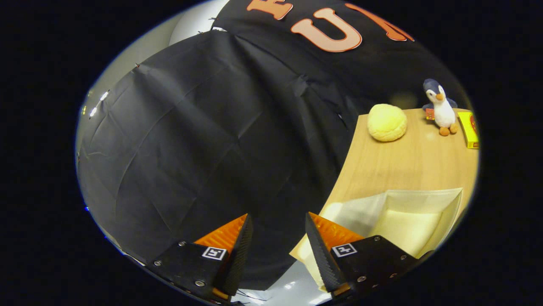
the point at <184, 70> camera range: 19 inches
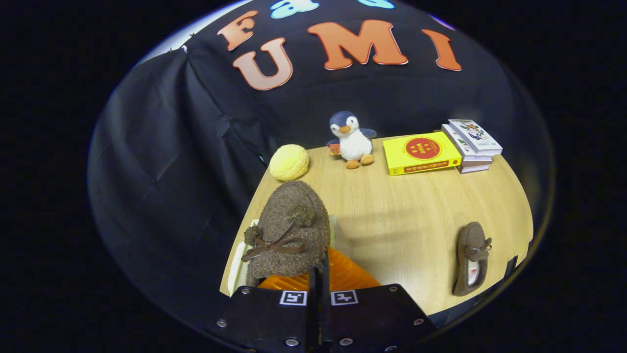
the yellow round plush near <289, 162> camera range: 23 inches
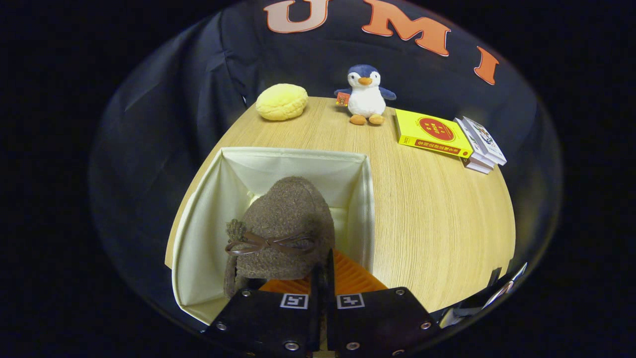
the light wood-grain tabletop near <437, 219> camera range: 12 inches
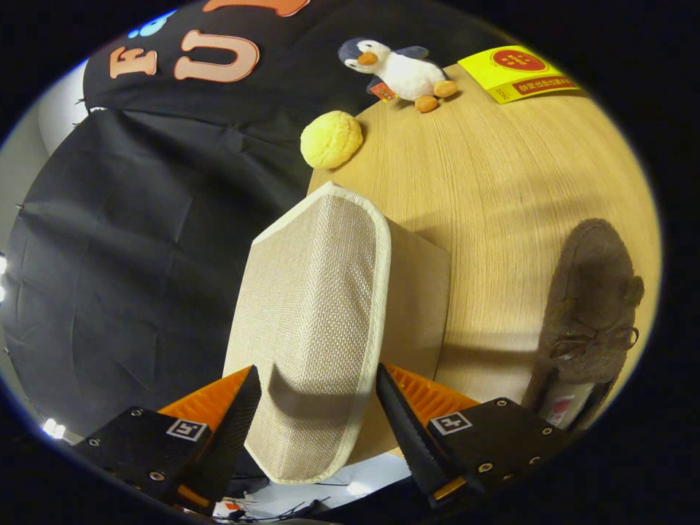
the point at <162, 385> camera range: 23 inches
